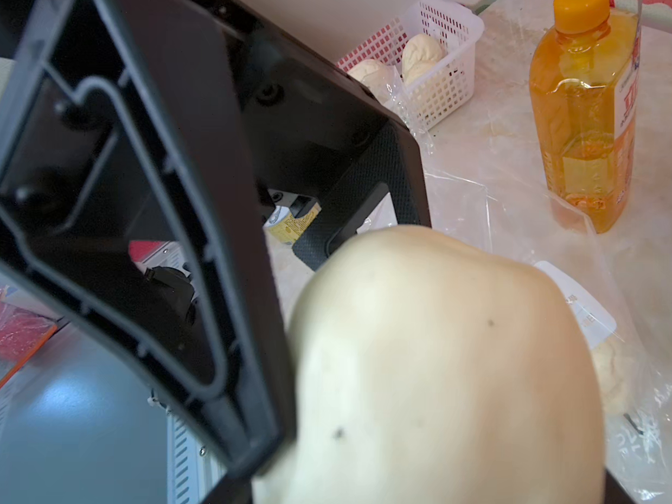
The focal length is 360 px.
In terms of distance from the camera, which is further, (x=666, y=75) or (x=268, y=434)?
(x=666, y=75)

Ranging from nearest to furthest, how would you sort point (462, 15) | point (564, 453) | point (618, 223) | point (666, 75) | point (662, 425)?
point (564, 453) → point (662, 425) → point (618, 223) → point (666, 75) → point (462, 15)

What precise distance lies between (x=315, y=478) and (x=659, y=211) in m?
0.418

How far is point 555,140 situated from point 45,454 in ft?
2.641

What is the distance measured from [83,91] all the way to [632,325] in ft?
1.265

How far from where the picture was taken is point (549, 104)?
244 mm

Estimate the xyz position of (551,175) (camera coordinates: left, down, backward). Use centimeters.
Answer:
(-20.4, -6.7, -30.6)

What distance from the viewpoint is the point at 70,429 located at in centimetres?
67.0

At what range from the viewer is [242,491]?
7.7 cm

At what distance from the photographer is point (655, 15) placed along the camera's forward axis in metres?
0.429

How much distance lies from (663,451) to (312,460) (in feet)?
1.071

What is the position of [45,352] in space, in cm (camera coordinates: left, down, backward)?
(52.9, 17.1, -83.7)

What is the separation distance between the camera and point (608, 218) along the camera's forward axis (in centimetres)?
31.7

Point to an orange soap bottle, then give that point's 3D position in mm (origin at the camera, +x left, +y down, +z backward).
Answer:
(584, 115), at (-185, -95, -234)

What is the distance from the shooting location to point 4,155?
83 mm

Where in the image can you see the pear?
[441, 396]

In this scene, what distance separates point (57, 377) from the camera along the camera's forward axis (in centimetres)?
76.7

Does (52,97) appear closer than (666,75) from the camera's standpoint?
Yes

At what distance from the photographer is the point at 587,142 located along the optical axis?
25.1 cm
